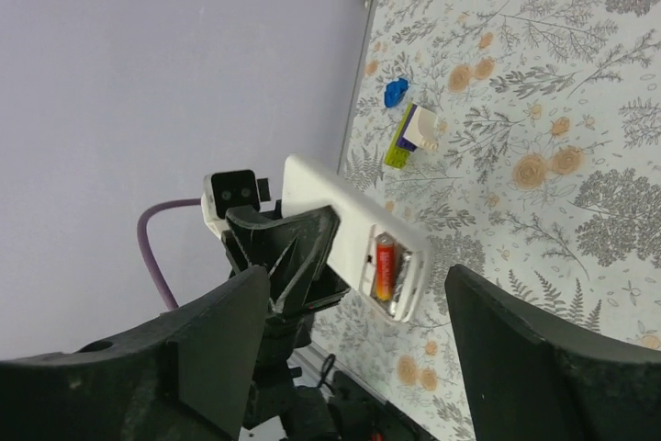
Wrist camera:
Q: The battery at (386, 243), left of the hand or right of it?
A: Right.
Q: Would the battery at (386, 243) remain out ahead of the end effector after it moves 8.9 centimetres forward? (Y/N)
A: N.
